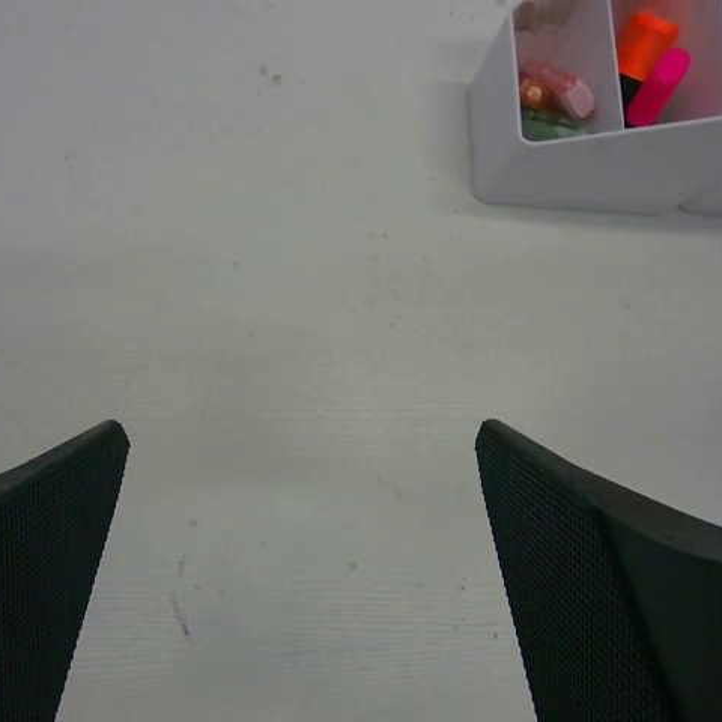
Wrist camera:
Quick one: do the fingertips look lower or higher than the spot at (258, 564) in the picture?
Higher

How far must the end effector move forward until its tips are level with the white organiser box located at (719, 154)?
Roughly 22.2 centimetres

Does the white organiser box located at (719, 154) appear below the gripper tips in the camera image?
No

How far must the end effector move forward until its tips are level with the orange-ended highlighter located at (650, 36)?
Roughly 28.3 centimetres

